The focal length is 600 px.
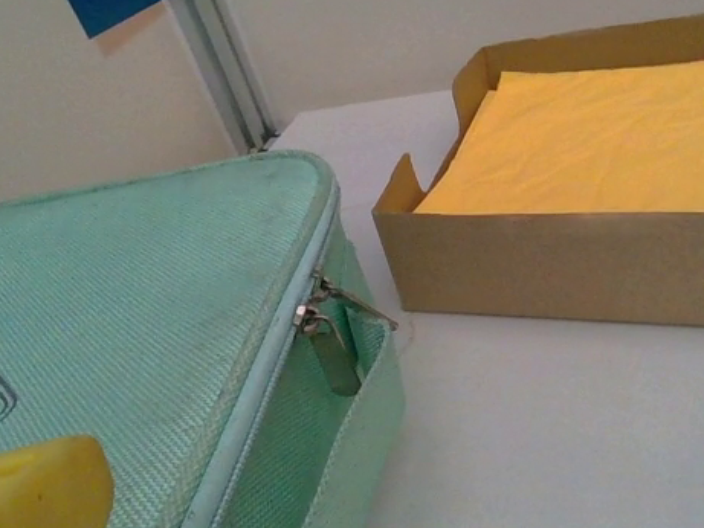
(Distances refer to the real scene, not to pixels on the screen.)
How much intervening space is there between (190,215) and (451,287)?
0.116 meters

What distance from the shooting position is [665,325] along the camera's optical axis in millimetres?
238

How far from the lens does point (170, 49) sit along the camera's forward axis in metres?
0.523

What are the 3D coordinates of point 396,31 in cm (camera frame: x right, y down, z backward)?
(3.9, -20.5, -51.9)

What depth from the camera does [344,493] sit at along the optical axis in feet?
0.550

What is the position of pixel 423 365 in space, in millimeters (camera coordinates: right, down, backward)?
(32, 44, -264)

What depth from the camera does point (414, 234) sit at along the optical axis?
25.9 cm

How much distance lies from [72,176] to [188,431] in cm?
33.1

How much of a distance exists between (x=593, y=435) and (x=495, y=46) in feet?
0.918

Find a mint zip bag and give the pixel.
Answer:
[109,365]

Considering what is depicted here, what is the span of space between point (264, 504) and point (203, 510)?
0.025 metres

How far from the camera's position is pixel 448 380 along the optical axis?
25.3 centimetres

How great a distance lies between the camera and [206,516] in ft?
0.431

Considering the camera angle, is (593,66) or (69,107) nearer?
(593,66)

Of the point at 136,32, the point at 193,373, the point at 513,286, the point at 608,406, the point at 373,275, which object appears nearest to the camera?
the point at 193,373

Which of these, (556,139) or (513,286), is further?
(556,139)

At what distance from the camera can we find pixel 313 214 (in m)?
0.214

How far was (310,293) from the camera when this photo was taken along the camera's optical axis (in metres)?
0.187
